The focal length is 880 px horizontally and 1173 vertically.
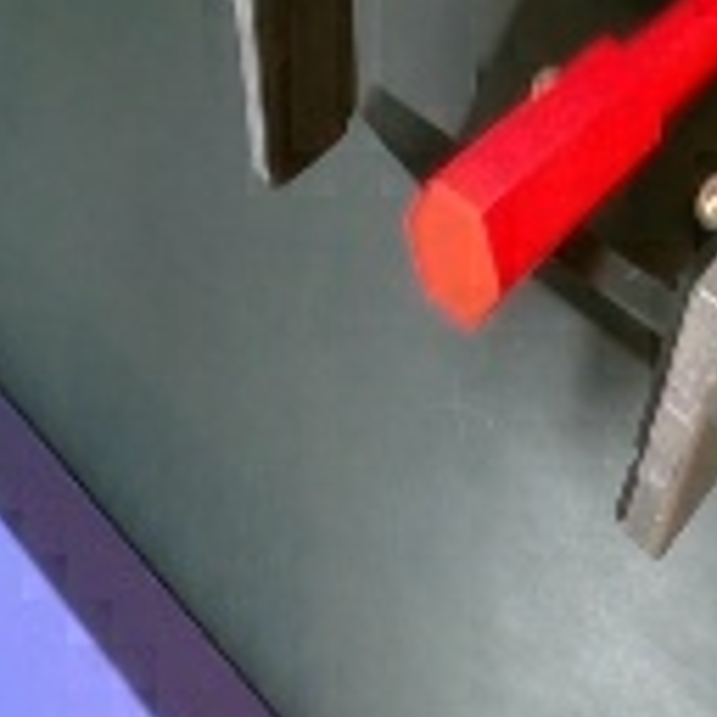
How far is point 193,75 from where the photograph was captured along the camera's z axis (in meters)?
0.310

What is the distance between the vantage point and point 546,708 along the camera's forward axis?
0.713 feet

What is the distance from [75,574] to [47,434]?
0.267 feet

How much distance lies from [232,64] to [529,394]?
0.451 feet

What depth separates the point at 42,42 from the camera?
0.350 meters

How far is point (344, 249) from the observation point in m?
0.270

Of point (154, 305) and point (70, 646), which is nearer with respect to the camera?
point (70, 646)

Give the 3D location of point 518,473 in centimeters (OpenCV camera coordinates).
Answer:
(4.3, 2.3, 23.2)

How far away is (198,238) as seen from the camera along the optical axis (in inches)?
11.71

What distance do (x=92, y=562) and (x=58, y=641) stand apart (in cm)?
3.1

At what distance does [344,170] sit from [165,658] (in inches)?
4.75

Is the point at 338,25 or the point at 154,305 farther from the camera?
the point at 154,305

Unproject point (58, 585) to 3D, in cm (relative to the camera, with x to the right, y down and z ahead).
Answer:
(-7.9, 4.5, 23.3)

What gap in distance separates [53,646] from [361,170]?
13.4 cm

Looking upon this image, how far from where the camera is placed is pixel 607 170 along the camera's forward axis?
17.4 centimetres

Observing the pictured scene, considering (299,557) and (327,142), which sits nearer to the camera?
(327,142)

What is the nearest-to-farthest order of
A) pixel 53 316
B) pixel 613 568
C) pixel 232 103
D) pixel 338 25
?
pixel 338 25, pixel 613 568, pixel 232 103, pixel 53 316

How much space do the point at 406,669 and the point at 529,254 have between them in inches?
4.34

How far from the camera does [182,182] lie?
12.01 inches

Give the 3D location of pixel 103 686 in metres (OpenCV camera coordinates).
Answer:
(-0.063, 0.061, 0.216)

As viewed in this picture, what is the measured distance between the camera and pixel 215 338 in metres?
0.287

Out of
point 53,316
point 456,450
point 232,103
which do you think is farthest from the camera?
point 53,316

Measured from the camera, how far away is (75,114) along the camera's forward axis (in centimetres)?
33.4
